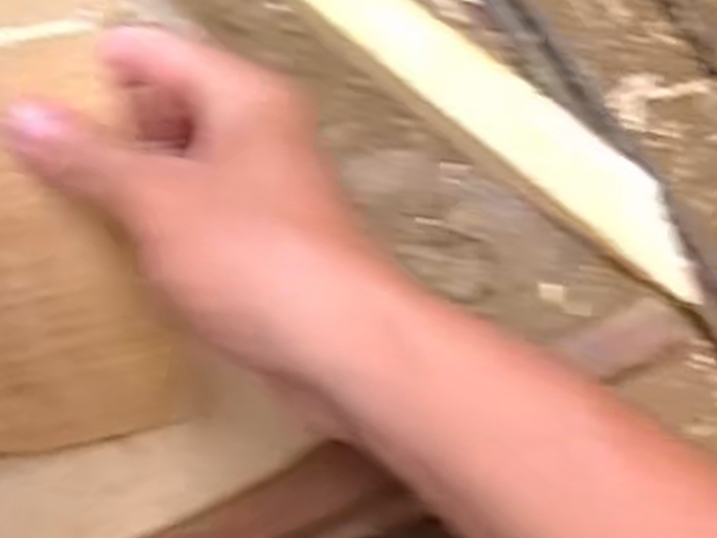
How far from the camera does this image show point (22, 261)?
16.00 inches

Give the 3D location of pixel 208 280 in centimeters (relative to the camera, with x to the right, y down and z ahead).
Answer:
(-3.9, 0.3, 32.9)

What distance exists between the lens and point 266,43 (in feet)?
1.887

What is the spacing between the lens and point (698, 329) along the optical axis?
55.5 centimetres

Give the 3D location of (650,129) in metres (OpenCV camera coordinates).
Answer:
(0.144, -0.069, 0.593)

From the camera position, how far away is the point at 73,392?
1.457 feet

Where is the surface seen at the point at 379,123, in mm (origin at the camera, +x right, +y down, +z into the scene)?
(10, -67, 561)

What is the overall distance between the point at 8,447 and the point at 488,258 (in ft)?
0.726

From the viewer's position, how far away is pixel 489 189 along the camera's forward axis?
58.0 cm

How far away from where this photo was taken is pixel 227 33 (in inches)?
22.80

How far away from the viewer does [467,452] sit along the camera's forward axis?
0.986 ft

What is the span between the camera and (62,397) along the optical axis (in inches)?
17.51

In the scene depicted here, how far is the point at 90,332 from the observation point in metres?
0.428
